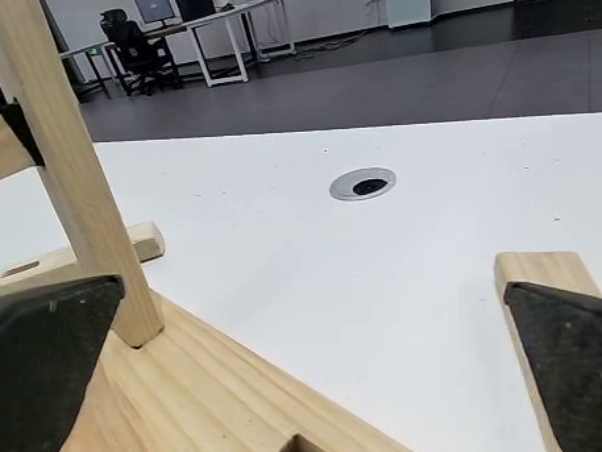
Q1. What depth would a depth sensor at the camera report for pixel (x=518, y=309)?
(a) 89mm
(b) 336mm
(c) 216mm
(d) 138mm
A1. (a) 89mm

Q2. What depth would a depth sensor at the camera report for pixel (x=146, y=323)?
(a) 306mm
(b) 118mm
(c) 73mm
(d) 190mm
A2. (d) 190mm

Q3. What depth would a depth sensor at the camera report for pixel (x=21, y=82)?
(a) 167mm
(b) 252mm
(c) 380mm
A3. (a) 167mm

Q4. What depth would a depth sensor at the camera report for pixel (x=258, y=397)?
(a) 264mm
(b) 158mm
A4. (b) 158mm

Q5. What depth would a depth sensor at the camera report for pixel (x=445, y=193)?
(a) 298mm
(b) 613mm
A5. (a) 298mm

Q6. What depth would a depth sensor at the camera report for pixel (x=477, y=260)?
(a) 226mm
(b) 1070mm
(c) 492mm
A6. (a) 226mm

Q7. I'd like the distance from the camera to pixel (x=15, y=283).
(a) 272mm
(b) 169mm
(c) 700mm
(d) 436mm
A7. (a) 272mm

